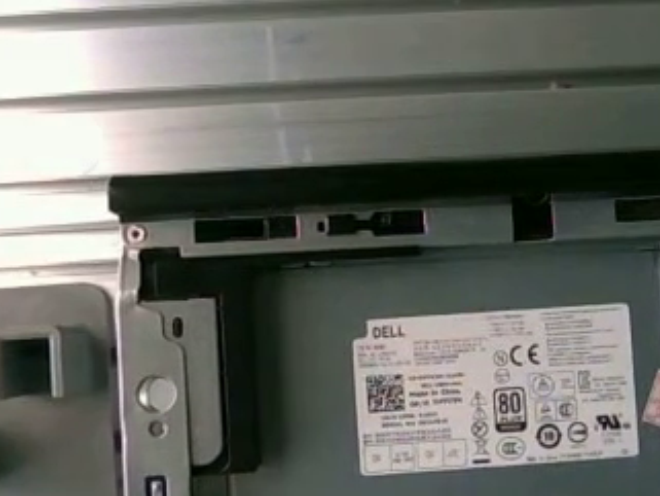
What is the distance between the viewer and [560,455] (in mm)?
221

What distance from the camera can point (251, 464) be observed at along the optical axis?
0.699 feet

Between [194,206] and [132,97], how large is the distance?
0.193 metres

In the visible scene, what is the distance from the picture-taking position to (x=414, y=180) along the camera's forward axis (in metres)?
0.215

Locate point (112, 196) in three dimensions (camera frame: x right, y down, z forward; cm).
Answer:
(-5.5, -1.3, 20.9)

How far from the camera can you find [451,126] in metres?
0.388

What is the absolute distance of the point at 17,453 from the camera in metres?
0.365

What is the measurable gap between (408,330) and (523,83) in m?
0.207

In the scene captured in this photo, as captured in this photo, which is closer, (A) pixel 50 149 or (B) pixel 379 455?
(B) pixel 379 455

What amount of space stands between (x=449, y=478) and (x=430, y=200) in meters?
0.075

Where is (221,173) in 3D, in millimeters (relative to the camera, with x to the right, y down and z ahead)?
(-29, -19, 216)

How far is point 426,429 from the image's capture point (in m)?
0.220

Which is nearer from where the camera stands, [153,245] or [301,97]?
[153,245]

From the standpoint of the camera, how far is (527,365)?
0.730 feet

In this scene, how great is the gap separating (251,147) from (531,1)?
150 mm

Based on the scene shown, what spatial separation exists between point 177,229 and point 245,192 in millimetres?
20

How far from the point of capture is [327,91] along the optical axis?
38.9 cm

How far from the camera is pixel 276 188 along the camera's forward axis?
214mm

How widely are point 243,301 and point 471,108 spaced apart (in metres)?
0.210

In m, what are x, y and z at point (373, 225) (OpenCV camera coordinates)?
(0.011, -0.006, 0.215)
